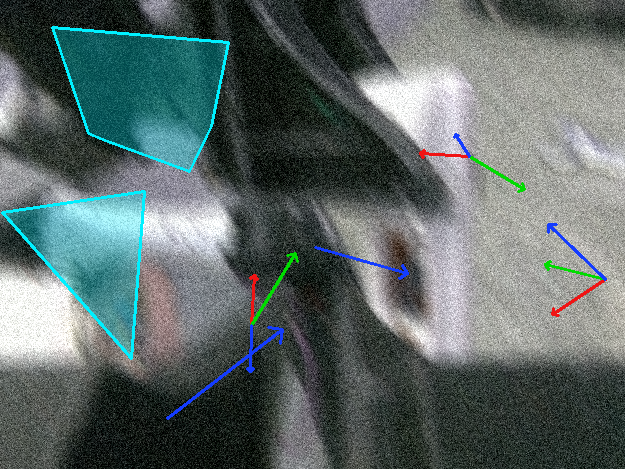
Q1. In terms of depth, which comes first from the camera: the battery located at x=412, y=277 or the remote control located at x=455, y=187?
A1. the remote control

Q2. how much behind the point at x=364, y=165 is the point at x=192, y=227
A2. ~0.297 metres

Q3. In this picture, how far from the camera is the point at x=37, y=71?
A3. ~0.210 metres

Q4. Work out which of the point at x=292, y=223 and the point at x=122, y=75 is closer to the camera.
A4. the point at x=122, y=75

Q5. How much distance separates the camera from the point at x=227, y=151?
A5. ~0.179 metres

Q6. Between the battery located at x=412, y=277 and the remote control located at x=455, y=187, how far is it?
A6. ~0.046 metres

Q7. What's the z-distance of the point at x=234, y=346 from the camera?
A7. ~0.086 metres

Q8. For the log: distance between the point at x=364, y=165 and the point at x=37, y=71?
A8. ~0.172 metres

